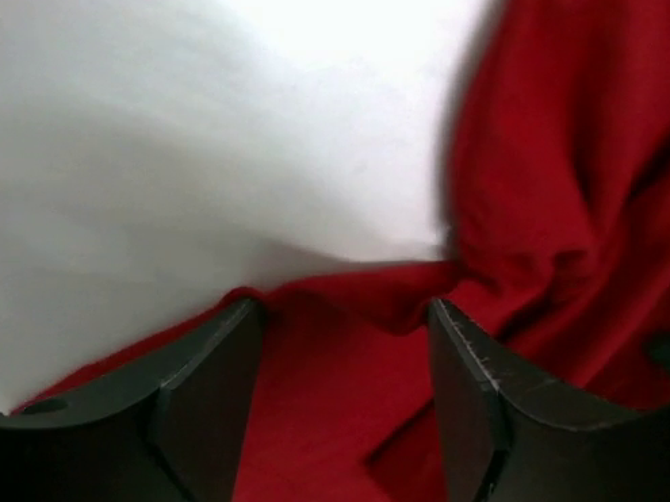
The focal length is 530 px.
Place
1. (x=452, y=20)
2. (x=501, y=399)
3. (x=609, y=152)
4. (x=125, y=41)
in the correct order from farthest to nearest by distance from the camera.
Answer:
(x=609, y=152), (x=452, y=20), (x=125, y=41), (x=501, y=399)

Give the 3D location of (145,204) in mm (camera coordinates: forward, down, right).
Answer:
(122, -10, -43)

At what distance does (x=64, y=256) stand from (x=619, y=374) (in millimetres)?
206

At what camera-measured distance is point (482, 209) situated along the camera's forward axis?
150 mm

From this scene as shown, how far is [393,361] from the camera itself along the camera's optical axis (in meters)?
0.173

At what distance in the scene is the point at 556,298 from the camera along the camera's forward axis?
179mm

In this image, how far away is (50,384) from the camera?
139 mm

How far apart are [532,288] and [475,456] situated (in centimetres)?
9.7

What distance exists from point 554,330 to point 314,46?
0.131 metres

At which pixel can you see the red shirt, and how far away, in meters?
(613, 123), 0.144 meters

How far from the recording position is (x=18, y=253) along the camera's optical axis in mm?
117

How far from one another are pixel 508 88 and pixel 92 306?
0.117 meters

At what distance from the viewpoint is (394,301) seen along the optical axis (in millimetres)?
159

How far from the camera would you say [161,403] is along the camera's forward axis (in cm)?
8.0

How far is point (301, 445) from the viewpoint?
180 millimetres

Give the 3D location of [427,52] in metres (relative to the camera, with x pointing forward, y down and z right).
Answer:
(0.126, -0.048, 0.022)

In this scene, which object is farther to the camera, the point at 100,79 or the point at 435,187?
the point at 435,187

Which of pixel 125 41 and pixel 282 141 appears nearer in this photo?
pixel 125 41
